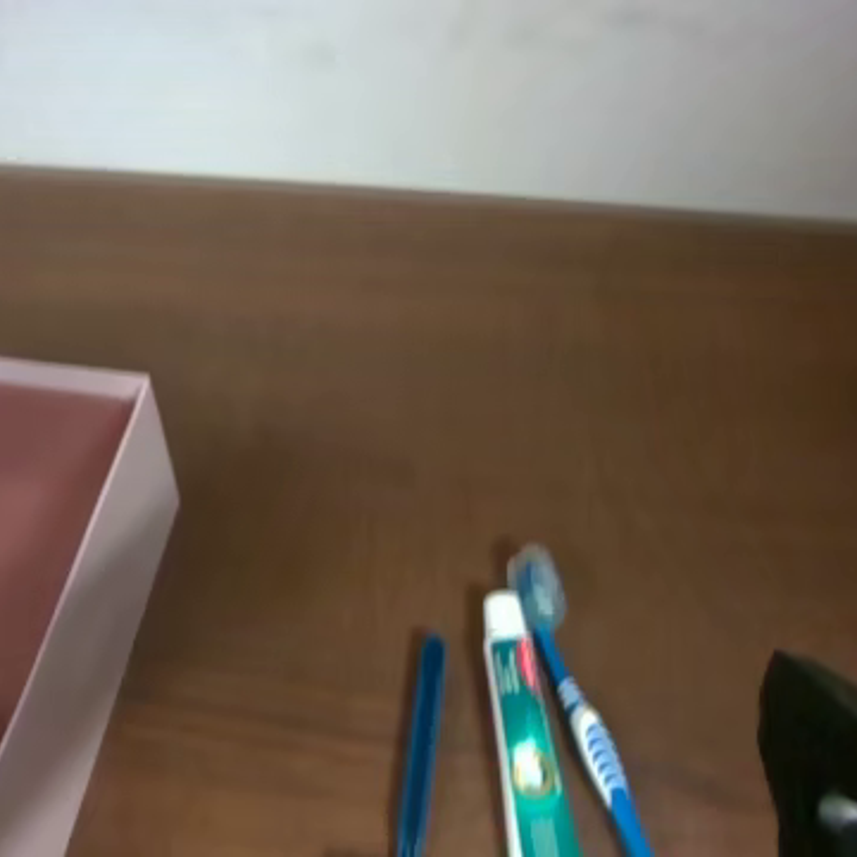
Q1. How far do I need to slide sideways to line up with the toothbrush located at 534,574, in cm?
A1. 9.2 centimetres to the right

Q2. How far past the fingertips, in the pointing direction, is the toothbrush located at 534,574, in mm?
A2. 220 millimetres

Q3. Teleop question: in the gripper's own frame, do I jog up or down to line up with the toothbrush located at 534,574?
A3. down

